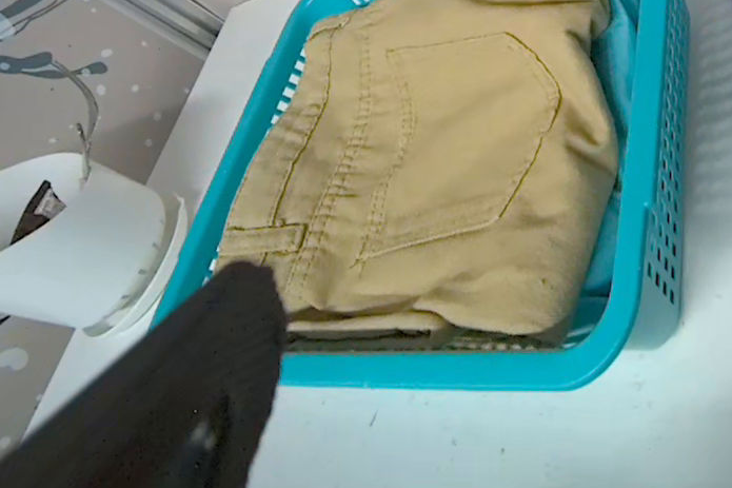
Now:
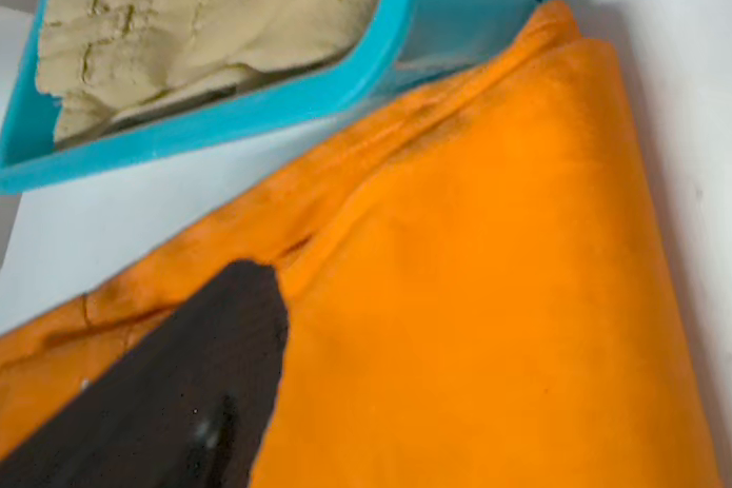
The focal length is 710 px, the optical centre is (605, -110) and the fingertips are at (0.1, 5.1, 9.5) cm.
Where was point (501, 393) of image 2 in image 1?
out of view
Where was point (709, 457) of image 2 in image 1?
out of view
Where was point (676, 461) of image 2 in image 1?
out of view
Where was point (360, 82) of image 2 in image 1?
[586, 374]
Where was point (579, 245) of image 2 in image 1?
out of view
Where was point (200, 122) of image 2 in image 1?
[411, 365]
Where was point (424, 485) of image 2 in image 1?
out of view
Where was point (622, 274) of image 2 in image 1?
out of view
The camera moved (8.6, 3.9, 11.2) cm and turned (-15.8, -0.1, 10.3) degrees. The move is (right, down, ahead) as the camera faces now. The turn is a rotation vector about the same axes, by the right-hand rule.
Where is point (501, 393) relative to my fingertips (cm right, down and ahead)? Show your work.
In image 1: out of view, so can't triangulate
Estimated depth: about 22.6 cm
Right of the camera: about -3.3 cm
Down from the camera: about 15.0 cm
From the fingertips = (right, down, depth) - fingertips = (-3.3, 15.0, 22.6) - (0.1, 5.1, 9.5) = (-3.4, 9.9, 13.1) cm
Is that point where the fingertips would close? no
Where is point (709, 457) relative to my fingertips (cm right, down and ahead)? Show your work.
In image 1: out of view, so can't triangulate
Estimated depth: about 20.3 cm
Right of the camera: about 3.0 cm
Down from the camera: about 15.2 cm
From the fingertips = (right, down, depth) - fingertips = (3.0, 15.2, 20.3) - (0.1, 5.1, 9.5) = (2.9, 10.1, 10.8) cm
Is that point where the fingertips would close? no
